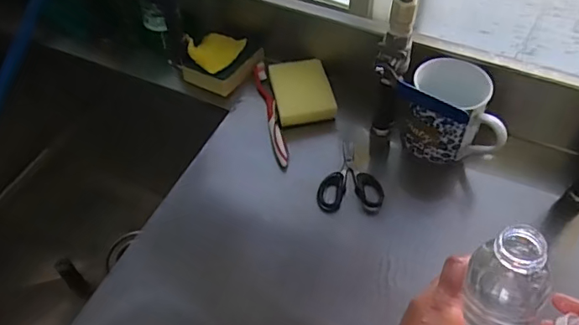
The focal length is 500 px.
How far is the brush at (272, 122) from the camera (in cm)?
68.7
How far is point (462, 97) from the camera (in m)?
0.552
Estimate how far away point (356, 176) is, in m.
0.622
